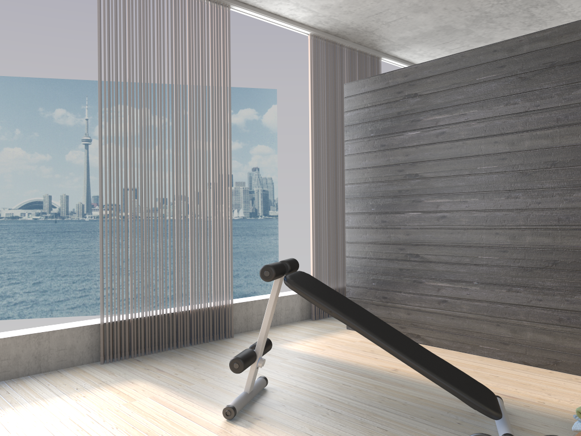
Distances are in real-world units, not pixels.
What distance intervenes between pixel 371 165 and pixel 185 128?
5.03 ft

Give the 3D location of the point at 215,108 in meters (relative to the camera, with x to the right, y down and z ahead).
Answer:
(-0.60, -0.88, 4.03)

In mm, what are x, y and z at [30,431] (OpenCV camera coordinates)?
(-1197, 983, 2315)

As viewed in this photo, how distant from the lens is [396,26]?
473 centimetres

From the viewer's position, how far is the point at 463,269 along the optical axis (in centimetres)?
359

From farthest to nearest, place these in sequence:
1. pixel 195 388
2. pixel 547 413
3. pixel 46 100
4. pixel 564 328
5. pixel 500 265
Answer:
1. pixel 46 100
2. pixel 500 265
3. pixel 564 328
4. pixel 195 388
5. pixel 547 413

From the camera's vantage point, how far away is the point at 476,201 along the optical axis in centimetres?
351

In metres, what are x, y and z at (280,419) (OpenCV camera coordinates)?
(-0.05, 0.97, 2.42)

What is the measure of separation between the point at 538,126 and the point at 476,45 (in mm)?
2443

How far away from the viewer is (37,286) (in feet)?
101

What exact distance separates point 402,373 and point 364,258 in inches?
50.5

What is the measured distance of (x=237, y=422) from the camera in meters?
2.40

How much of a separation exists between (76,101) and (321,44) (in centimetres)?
3018

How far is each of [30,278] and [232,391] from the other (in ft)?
105

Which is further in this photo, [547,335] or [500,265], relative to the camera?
[500,265]

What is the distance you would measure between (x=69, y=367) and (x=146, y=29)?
241 centimetres

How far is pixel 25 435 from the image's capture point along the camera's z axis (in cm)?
228

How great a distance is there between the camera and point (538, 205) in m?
3.21

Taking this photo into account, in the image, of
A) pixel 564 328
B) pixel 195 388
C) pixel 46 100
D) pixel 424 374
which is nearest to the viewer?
pixel 424 374

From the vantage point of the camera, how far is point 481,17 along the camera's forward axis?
14.9ft

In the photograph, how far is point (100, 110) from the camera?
3.40m

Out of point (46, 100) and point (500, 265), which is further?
point (46, 100)

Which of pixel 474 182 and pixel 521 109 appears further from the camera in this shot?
pixel 474 182
